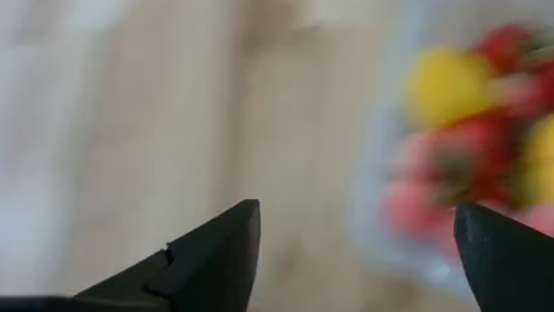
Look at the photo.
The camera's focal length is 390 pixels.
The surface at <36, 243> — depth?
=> 264 millimeters
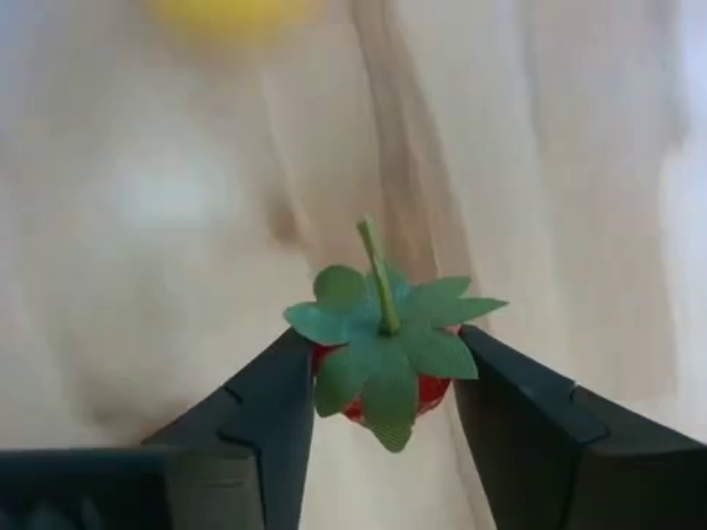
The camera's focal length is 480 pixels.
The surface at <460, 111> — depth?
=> 165 millimeters
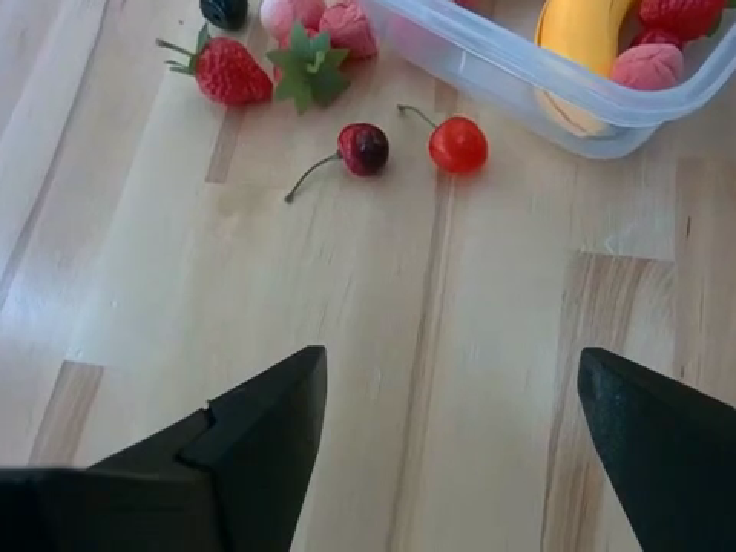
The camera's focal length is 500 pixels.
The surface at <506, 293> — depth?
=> 203 millimeters
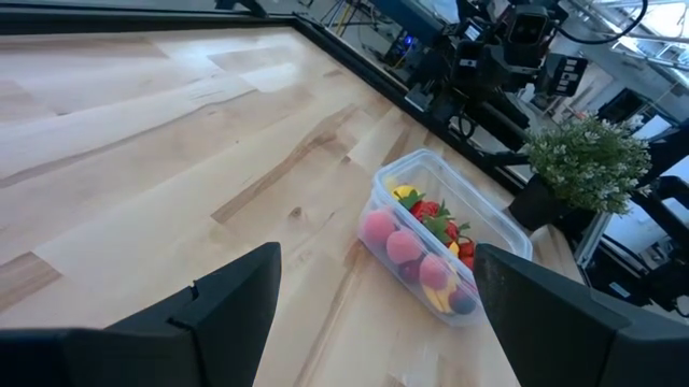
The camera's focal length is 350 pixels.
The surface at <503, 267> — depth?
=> 90 millimeters
